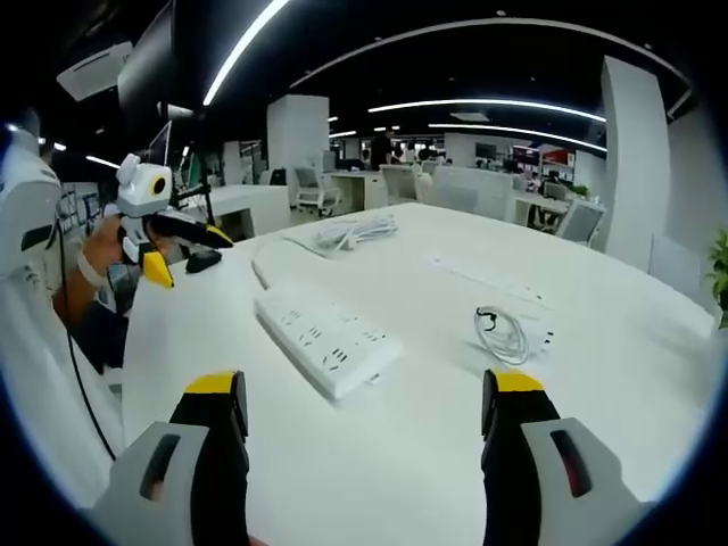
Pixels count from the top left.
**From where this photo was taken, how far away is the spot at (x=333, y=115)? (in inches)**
about 189.1 in

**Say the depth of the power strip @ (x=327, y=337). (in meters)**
about 0.249 m

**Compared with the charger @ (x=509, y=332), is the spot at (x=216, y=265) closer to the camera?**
no

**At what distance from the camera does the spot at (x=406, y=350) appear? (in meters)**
about 0.267 m

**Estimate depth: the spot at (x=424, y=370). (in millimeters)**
about 238 mm

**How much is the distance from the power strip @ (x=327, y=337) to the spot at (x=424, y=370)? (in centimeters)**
about 11.2 cm

